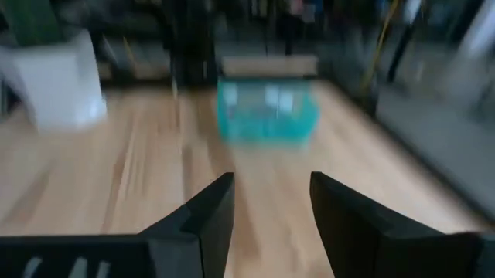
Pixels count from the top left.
Operator: Estimate the straight-line distance from the gripper tips to the teal bin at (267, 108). Give it in cm.
Robot: About 34.8 cm.
